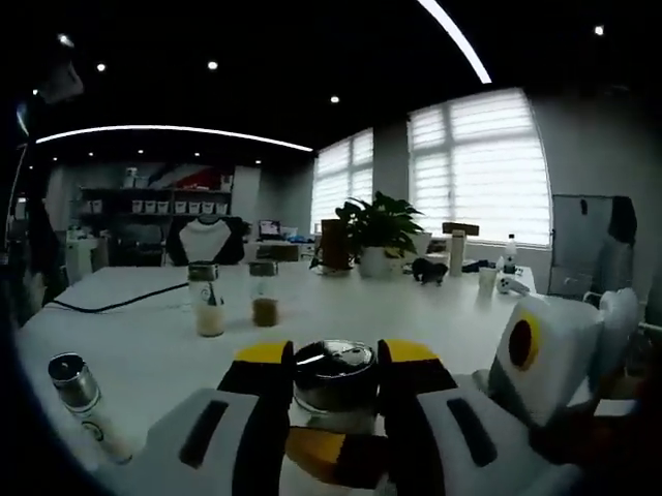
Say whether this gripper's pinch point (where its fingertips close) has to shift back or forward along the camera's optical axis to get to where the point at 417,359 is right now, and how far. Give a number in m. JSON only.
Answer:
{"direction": "back", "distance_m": 0.045}

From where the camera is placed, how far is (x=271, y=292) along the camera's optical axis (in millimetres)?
380

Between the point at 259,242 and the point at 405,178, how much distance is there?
2.250 meters

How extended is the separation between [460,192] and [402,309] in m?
2.120

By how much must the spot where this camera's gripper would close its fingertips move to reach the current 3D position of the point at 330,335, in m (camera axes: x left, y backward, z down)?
(0.011, -0.238, 0.107)

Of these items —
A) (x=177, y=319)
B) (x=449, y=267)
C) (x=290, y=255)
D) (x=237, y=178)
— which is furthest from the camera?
(x=237, y=178)

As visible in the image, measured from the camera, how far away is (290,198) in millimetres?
5178

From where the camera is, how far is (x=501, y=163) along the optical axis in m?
1.667

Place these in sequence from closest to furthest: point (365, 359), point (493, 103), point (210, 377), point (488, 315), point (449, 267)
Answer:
point (365, 359)
point (210, 377)
point (488, 315)
point (449, 267)
point (493, 103)

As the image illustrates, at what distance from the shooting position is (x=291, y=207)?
5.148 metres

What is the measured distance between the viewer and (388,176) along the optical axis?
2845 mm

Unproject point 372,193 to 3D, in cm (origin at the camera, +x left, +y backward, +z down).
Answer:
(-51.0, -311.6, -76.9)

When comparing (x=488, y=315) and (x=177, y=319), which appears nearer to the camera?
(x=177, y=319)

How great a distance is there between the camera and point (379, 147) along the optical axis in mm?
2954

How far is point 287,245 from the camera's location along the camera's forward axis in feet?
10.445

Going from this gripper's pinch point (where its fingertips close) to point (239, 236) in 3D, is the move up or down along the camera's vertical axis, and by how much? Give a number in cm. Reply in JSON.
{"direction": "up", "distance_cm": 10.3}

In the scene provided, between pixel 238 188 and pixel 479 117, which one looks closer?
pixel 479 117

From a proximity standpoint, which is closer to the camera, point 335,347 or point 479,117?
point 335,347

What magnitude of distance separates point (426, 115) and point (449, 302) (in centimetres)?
272.3

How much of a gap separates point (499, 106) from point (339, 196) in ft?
9.576

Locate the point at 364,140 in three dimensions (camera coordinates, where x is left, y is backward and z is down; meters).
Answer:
(-0.431, -3.244, -1.731)

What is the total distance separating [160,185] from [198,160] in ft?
3.621

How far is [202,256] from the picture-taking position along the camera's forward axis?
3.249 feet

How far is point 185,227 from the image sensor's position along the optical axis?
99.8cm

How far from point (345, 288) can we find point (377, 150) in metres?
2.822

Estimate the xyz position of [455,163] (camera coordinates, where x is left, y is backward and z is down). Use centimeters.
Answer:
(-134.5, -210.8, -94.2)

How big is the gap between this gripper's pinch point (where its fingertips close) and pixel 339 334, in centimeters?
26.5
